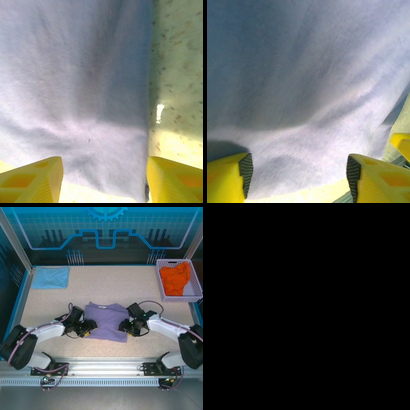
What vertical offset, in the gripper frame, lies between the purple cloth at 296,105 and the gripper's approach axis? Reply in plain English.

Roughly 2.0 centimeters up.

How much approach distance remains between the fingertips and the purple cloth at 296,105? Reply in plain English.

2.9 centimeters.

